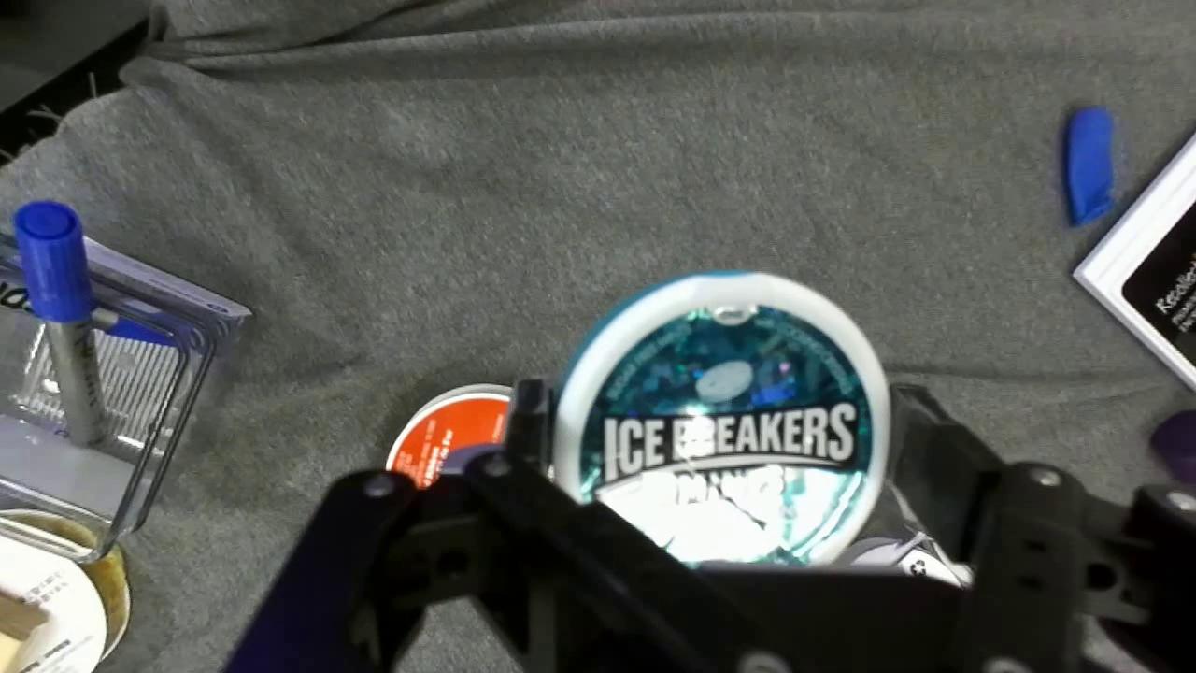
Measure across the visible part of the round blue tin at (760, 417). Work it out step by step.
True span ≈ 7.7 cm
Edge pixels: (557, 414), (887, 420)
Span in pixels = √((887 - 557)² + (420 - 414)²) = 330 px
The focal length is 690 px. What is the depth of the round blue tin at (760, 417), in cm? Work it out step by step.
Depth = focal length × true span / span in pixels = 690 × 7.7 / 330 = 16.1 cm
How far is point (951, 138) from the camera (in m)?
0.38
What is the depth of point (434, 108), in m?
0.35
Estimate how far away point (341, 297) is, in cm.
36.2
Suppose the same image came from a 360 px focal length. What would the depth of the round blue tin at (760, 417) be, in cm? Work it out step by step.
Depth = focal length × true span / span in pixels = 360 × 7.7 / 330 = 8.4 cm
